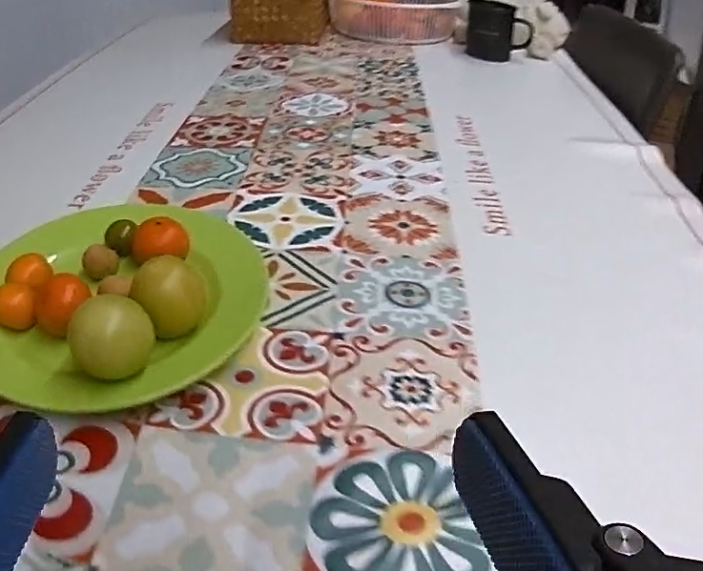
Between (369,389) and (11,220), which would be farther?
(11,220)

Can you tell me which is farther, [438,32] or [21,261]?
[438,32]

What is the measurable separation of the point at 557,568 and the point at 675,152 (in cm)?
221.8

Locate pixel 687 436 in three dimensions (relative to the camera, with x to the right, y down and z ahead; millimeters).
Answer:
(214, 95, 319)

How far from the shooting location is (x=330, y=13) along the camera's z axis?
102.1 centimetres

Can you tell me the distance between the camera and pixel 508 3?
0.977m

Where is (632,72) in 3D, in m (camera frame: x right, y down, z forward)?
(0.443, -0.312, 0.788)

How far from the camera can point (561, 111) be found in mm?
754

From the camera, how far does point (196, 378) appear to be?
0.313 meters

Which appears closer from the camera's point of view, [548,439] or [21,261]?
[548,439]

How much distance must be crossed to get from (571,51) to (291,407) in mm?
933

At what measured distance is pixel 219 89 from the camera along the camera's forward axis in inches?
29.50

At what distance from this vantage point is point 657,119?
737 millimetres

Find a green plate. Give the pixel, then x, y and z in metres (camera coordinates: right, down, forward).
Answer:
[218,351], at (-0.075, 0.038, 0.331)

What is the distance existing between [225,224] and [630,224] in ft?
1.227

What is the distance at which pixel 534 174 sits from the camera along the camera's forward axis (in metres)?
0.581

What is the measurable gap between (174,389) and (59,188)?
1.047 feet

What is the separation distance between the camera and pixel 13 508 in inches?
3.31
